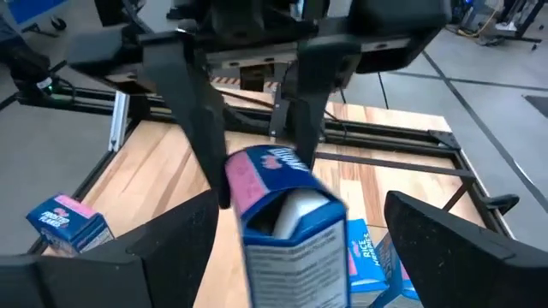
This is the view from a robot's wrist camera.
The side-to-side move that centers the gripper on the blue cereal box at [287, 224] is 0.7 cm left.
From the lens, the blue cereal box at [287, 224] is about 9.3 cm away.
